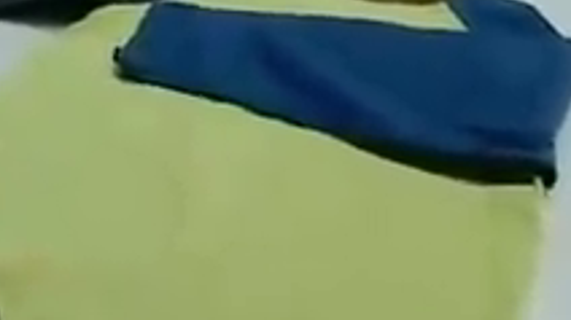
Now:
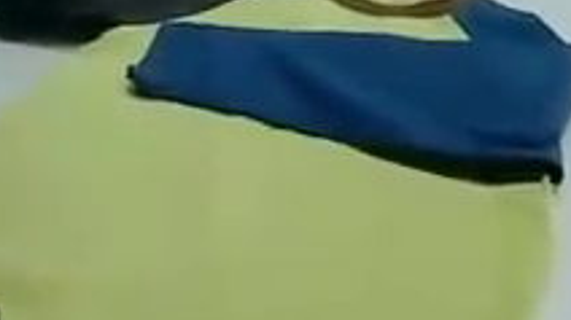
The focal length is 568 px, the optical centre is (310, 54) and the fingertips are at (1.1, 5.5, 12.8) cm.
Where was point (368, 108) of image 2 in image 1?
[359, 100]
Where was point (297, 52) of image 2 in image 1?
[288, 38]
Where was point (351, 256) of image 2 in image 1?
[338, 253]
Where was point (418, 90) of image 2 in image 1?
[410, 81]
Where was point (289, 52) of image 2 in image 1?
[280, 37]
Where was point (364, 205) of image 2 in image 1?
[352, 200]
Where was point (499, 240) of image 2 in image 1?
[488, 241]
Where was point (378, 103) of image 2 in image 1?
[369, 94]
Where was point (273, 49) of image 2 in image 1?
[264, 34]
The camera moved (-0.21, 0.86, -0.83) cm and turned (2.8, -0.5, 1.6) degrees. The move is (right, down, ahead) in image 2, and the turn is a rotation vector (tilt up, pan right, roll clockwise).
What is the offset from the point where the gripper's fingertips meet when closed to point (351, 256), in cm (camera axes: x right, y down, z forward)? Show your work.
In image 1: (338, 253)
Lens distortion: small
Corrected for the turn = (338, 253) rotated by (-2.8, 0.5, -1.6) degrees = (350, 284)
Disparity in y = 284 − 256 = 28 px
Pixels from centre = 284 − 54 = 230 px
Depth = (focal length × move down − pixels from centre × move ahead) ÷ disparity = (568 × 0.86 − 230 × (-0.83)) ÷ 28 = (488.48 − (-190.9)) ÷ 28 = 679.38 ÷ 28 = 24.3 cm
Right of the camera ≈ 1.8 cm
Down from the camera ≈ 9.1 cm
Offset = (right, down, depth) − fingertips = (1.8, 9.1, 24.3) − (1.1, 5.5, 12.8) = (0.7, 3.6, 11.5) cm
Is that point where the fingertips would close? no
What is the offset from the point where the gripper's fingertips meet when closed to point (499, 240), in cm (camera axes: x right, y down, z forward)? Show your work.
In image 1: (488, 241)
Lens distortion: large, but it has little effect on this depth
Corrected for the turn = (488, 241) rotated by (-2.8, 0.5, -1.6) degrees = (502, 268)
Disparity in y = 268 − 240 = 28 px
Pixels from centre = 268 − 54 = 214 px
Depth = (focal length × move down − pixels from centre × move ahead) ÷ disparity = (568 × 0.86 − 214 × (-0.83)) ÷ 28 = (488.48 − (-177.62)) ÷ 28 = 666.1 ÷ 28 = 23.8 cm
Right of the camera ≈ 8.6 cm
Down from the camera ≈ 8.5 cm
Offset = (right, down, depth) − fingertips = (8.6, 8.5, 23.8) − (1.1, 5.5, 12.8) = (7.5, 3.0, 11.0) cm
Is that point where the fingertips would close? no
